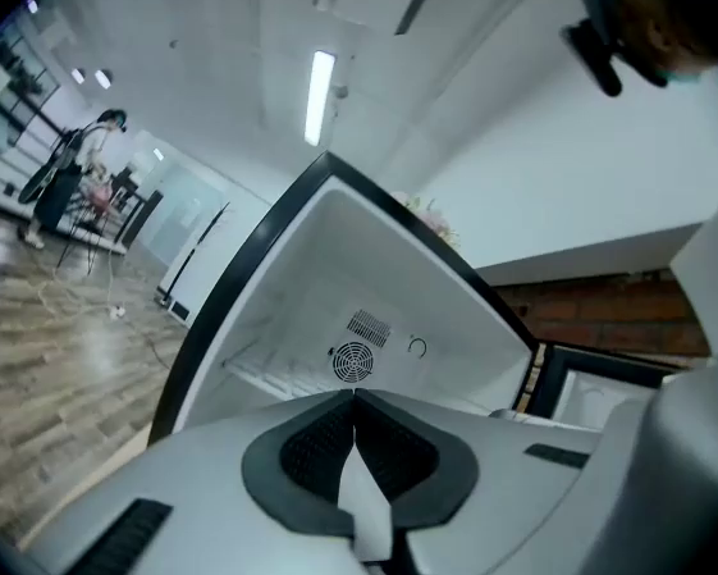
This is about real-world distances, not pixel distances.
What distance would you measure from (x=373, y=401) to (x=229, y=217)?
11.361 ft

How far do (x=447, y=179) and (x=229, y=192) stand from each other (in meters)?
3.210

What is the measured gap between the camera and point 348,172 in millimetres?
152

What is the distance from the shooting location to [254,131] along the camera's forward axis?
2.719m

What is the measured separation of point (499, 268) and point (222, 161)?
4.087 meters

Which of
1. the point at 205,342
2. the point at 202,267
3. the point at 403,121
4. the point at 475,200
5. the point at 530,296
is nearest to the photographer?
the point at 205,342

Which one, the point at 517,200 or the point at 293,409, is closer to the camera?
the point at 293,409

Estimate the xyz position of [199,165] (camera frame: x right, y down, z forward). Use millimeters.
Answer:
(-2817, -2200, 2485)

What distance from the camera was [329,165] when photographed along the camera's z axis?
14.8 cm

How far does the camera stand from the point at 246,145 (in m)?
2.696

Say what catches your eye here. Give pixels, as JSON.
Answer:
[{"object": "shelf", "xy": [274, 375]}]

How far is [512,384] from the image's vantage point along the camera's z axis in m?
0.239

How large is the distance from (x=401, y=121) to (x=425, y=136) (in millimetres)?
287

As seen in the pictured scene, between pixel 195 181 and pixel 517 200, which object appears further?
pixel 195 181

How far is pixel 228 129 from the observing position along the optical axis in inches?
101.18

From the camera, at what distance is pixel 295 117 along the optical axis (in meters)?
2.196

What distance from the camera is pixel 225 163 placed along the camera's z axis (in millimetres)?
2604

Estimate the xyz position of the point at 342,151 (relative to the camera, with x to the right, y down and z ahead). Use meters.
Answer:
(-0.217, -1.905, 2.384)
